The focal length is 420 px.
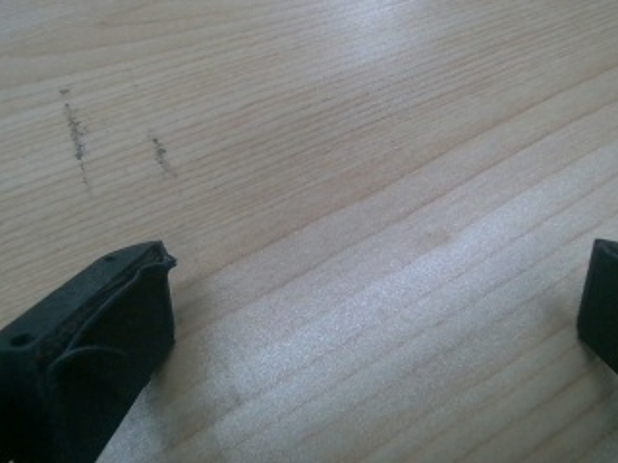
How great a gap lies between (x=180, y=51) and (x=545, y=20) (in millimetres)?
125

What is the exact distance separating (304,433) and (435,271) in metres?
0.048

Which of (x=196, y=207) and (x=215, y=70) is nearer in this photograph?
(x=196, y=207)

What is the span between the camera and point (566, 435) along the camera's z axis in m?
0.085

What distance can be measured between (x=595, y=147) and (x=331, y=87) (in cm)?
8.0

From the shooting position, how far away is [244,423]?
0.090 metres

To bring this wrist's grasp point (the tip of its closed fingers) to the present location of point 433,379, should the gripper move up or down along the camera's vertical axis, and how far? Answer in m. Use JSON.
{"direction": "down", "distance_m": 0.025}

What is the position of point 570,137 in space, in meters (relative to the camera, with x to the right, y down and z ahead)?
(0.077, -0.027, 0.118)

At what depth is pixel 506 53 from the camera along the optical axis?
0.134m

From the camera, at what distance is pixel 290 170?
11.7 cm

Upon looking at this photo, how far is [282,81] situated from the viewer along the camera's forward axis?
13.3 centimetres

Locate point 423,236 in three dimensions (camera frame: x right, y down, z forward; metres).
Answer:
(0.030, 0.001, 0.107)

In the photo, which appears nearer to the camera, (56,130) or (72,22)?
(56,130)

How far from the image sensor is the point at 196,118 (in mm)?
128

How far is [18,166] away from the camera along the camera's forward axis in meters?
0.123

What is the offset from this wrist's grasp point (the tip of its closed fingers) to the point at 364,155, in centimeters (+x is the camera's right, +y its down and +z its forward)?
(0.0, -2.9, 0.6)

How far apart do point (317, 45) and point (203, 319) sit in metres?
0.096

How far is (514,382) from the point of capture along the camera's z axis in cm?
9.0

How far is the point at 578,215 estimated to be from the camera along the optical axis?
10.7 cm

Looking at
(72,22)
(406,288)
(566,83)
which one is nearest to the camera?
(406,288)

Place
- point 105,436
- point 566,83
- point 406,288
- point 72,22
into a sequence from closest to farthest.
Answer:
point 105,436
point 406,288
point 566,83
point 72,22

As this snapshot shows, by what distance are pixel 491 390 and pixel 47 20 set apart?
0.182 metres

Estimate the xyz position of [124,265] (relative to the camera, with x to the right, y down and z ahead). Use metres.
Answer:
(-0.032, 0.006, 0.076)

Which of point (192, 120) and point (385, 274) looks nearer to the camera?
point (385, 274)

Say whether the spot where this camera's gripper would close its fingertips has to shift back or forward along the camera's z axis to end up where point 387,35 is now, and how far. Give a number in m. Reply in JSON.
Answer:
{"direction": "forward", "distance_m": 0.027}

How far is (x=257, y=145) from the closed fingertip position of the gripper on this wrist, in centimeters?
4.5

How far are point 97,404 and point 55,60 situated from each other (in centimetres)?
12.3
